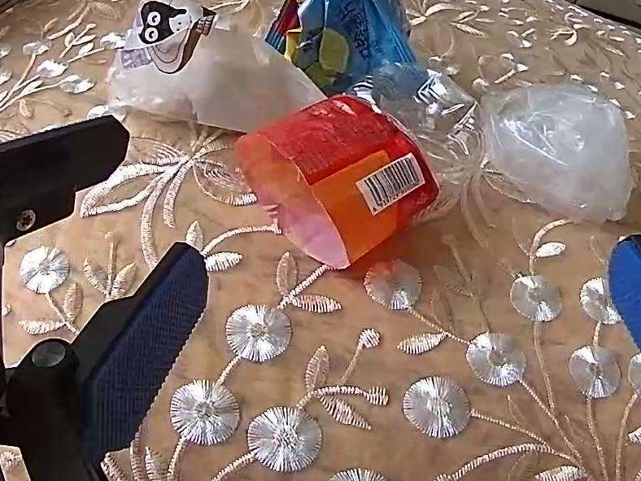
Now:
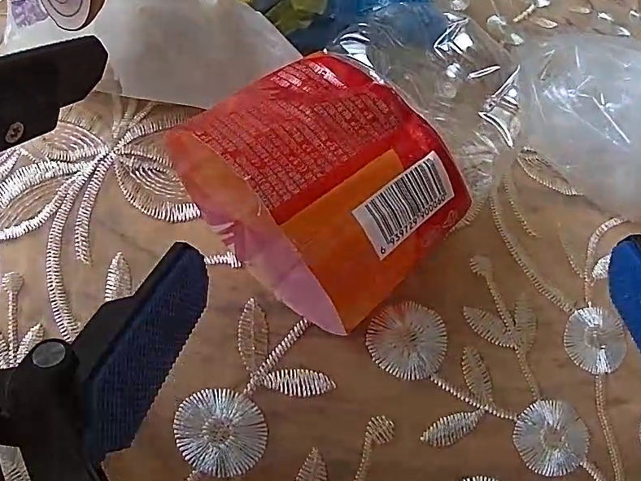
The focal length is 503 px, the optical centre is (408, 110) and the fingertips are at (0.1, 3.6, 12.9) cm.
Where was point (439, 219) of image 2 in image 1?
[414, 197]
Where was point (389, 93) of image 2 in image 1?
[384, 118]
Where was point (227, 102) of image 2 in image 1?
[277, 123]
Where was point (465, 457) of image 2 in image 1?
[430, 364]
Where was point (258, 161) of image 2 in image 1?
[298, 149]
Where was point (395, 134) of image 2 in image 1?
[386, 142]
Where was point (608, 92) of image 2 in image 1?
[549, 123]
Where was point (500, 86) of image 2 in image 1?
[463, 117]
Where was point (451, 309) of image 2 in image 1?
[425, 266]
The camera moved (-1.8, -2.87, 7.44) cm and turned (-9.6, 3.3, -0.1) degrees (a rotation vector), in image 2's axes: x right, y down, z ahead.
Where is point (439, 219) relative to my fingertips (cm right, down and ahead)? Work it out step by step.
In image 1: (414, 197)
Lens distortion: small
With the camera's turn undone = (414, 197) rotated by (9.6, -3.3, 0.1) degrees = (385, 112)
Parallax in y = 112 - 219 = -107 px
Pixels from centre = 112 - 110 = 2 px
Depth = (focal length * move down - pixels from centre * move ahead) / parallax = (503 * (-2.87) - 2 * 7.44) / (-107) = (-1443.61 - 14.88) / (-107) = -1458.49 / (-107) = 13.6 cm
Right of the camera = (x - centre x) * depth / focal length = (439 - 408) * 13.6 / 503 = 0.8 cm
Down from the camera = (y - centre y) * depth / focal length = (219 - 110) * 13.6 / 503 = 2.9 cm
Offset = (right, down, depth) - fingertips = (0.8, 2.9, 13.6) - (0.1, 3.6, 12.9) = (0.7, -0.7, 0.7) cm
Is that point where the fingertips would close? maybe
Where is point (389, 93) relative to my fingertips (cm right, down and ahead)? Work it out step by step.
In image 1: (384, 118)
Lens distortion: small
With the camera's turn undone = (384, 118) rotated by (9.6, -3.3, 0.1) degrees = (354, 33)
Parallax in y = 33 - 93 = -60 px
Pixels from centre = 33 - 110 = -77 px
Depth = (focal length * move down - pixels from centre * move ahead) / parallax = (503 * (-2.87) - (-77) * 7.44) / (-60) = (-1443.61 - (-572.88)) / (-60) = -870.73 / (-60) = 14.5 cm
Right of the camera = (x - centre x) * depth / focal length = (389 - 408) * 14.5 / 503 = -0.5 cm
Down from the camera = (y - centre y) * depth / focal length = (93 - 110) * 14.5 / 503 = -0.5 cm
Offset = (right, down, depth) - fingertips = (-0.5, -0.5, 14.5) - (0.1, 3.6, 12.9) = (-0.6, -4.1, 1.6) cm
Is that point where the fingertips would close? no
